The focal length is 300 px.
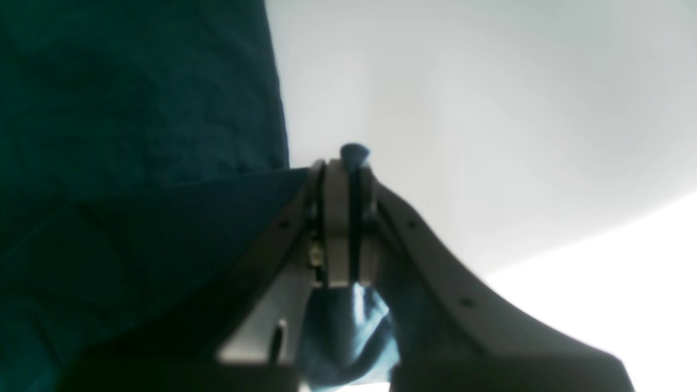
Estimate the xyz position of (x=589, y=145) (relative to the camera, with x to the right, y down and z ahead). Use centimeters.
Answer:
(14.4, -3.1, 17.8)

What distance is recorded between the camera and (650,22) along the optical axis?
187mm

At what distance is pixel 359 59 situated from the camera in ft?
0.667

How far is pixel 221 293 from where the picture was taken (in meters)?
0.060

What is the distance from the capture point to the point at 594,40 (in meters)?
0.188

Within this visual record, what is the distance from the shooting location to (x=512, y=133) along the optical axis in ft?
0.603

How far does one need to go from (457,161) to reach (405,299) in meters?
0.130

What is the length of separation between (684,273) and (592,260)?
0.048m

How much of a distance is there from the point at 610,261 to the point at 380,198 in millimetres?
157

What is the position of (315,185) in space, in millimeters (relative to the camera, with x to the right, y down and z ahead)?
(-11, -4, 99)

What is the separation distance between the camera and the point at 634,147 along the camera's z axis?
174 mm

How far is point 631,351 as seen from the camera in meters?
0.156

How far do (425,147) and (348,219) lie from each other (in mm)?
111

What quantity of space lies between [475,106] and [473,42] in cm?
4.6

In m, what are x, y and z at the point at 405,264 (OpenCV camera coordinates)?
(0.014, 0.017, 0.072)

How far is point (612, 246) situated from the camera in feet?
0.547

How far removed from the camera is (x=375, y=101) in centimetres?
19.6

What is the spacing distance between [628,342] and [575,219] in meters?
0.069
